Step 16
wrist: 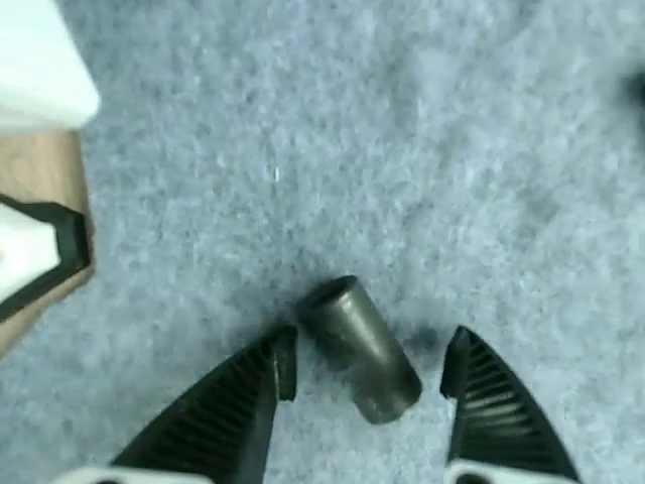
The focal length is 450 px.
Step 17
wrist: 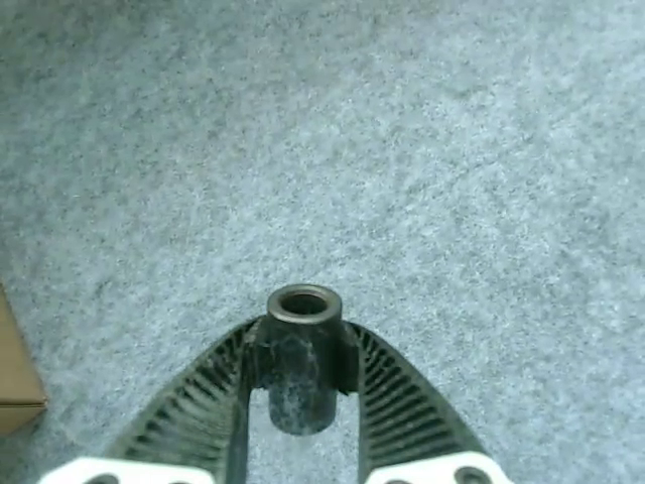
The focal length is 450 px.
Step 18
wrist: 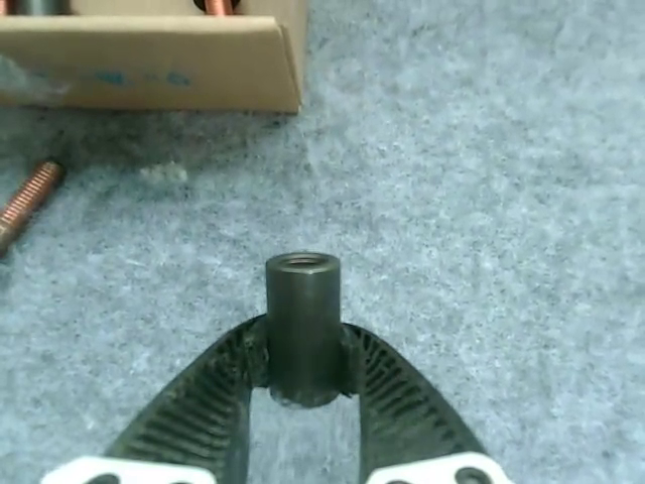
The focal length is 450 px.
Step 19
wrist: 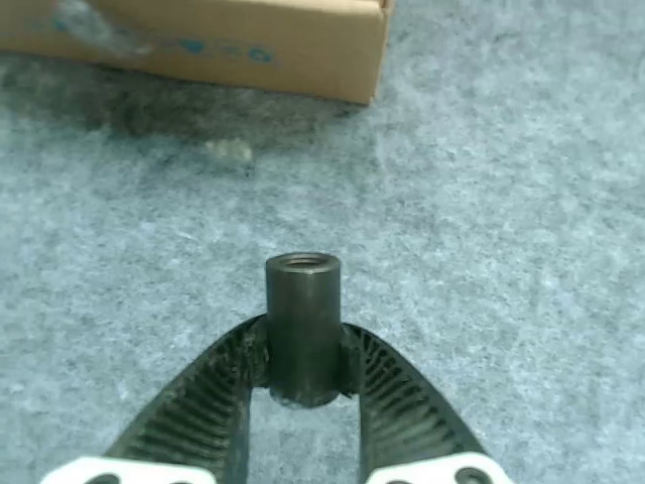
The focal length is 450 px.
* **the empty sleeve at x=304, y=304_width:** 1.8cm
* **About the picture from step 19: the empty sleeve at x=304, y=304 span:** 3.7cm
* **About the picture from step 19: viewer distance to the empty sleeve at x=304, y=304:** 10.5cm
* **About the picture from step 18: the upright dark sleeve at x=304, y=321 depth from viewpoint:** 10.9cm
